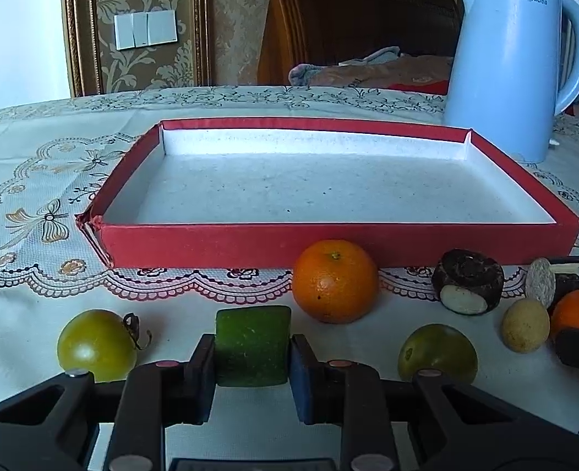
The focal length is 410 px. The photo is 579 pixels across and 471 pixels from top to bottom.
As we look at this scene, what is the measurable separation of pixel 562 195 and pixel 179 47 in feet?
3.17

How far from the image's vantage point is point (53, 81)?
788mm

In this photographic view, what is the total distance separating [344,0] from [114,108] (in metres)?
1.17

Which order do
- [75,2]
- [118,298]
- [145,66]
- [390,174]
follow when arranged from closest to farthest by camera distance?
[118,298] < [390,174] < [75,2] < [145,66]

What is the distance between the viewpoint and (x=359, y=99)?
61.5cm

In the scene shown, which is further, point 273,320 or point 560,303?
point 560,303

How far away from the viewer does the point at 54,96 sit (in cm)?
80.6

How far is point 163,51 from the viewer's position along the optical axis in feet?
3.13

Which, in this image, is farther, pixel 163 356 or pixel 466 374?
pixel 163 356

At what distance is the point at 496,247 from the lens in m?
0.23

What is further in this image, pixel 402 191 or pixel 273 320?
pixel 402 191

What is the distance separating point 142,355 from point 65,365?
0.04 meters

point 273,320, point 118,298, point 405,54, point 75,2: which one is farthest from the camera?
point 405,54

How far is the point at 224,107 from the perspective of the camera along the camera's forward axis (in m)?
0.52

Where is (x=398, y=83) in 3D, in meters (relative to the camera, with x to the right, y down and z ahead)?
(0.340, -0.465, 1.182)

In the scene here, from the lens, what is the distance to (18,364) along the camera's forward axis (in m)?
0.16

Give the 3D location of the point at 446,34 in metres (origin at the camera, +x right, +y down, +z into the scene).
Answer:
(0.975, -1.209, 2.167)

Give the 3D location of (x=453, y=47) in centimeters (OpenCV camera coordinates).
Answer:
(106.1, -118.6, 227.5)

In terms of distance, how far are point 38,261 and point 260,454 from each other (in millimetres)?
186

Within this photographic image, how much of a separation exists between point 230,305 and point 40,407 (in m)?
0.14

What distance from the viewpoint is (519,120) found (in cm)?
42.0

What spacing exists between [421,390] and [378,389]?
11 millimetres

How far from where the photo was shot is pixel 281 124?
14.78 inches
